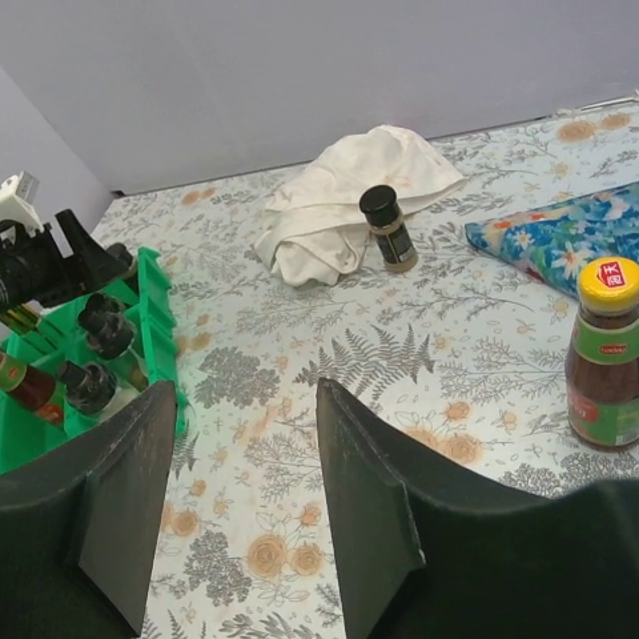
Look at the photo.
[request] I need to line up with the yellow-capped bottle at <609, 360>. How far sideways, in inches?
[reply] right by 9.0 in
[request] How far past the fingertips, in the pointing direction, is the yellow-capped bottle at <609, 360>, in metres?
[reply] roughly 0.115 m
